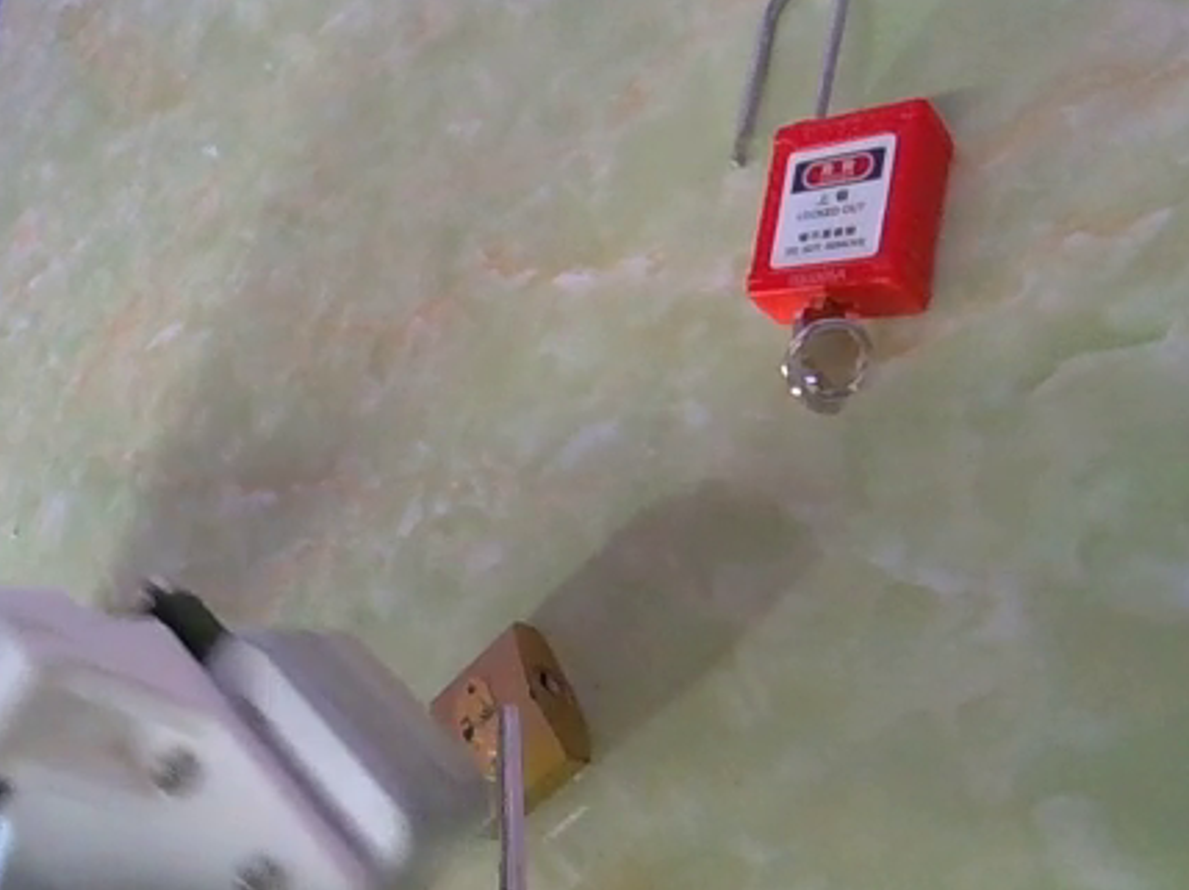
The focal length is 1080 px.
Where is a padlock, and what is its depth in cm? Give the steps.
Location: (857, 181)
Opposite edges: (771, 174), (943, 200)
Apparent span = √((943 − 771)² + (200 − 174)²) = 174 px
Physical span ≈ 4.1 cm
Distance from the camera = focal length × physical span / apparent span = 1080 × 4.1 / 174 = 25.4 cm
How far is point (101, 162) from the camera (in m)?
0.566
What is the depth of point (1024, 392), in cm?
23.7
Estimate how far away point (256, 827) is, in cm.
13.8
